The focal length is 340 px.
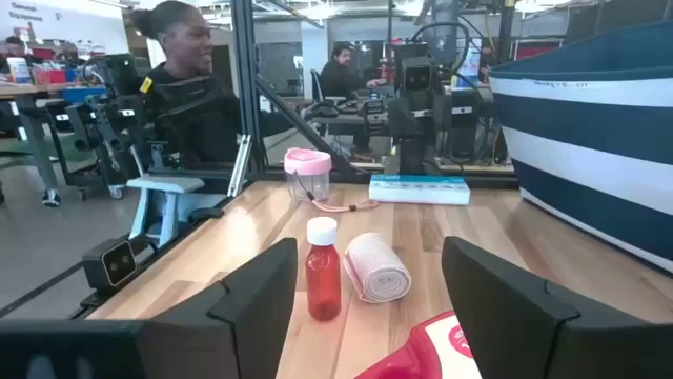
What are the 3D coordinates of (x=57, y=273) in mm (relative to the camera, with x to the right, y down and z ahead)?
(-1703, 492, 2047)

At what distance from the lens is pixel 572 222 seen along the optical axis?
0.507 meters

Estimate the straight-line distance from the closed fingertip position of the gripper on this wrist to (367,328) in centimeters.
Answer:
26.9

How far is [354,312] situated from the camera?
1.222ft

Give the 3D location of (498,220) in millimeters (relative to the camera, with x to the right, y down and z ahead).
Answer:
(271, 49, 581)

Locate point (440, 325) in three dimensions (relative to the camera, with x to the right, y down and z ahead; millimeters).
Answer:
(69, 92, 234)

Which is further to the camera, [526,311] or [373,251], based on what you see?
[373,251]

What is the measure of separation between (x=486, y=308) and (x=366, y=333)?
0.937ft

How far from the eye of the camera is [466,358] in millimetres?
207

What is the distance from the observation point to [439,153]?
733 mm

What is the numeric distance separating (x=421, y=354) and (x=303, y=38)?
13.104 ft

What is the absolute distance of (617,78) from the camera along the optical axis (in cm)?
30.8

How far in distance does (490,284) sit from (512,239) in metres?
0.496

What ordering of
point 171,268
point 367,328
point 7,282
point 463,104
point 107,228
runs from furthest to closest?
point 107,228
point 7,282
point 463,104
point 171,268
point 367,328

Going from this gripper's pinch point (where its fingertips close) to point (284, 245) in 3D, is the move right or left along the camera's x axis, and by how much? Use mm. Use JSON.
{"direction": "left", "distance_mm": 26}

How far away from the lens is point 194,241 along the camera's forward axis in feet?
1.729

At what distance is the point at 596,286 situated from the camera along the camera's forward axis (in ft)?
1.329

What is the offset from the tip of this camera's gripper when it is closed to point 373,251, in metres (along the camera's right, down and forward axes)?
(0.029, 0.050, 0.288)

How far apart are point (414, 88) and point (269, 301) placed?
55.2cm

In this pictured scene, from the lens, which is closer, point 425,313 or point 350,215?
point 425,313

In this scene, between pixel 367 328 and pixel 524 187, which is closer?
pixel 367 328

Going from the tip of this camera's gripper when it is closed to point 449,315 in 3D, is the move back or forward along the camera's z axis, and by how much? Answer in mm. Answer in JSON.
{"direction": "forward", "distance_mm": 135}

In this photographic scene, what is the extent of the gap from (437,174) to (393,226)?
0.797 ft

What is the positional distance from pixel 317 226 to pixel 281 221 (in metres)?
0.272

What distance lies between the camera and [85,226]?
2.642 metres

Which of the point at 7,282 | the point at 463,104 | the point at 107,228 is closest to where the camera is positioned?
the point at 463,104

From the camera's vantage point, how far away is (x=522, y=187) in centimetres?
58.7
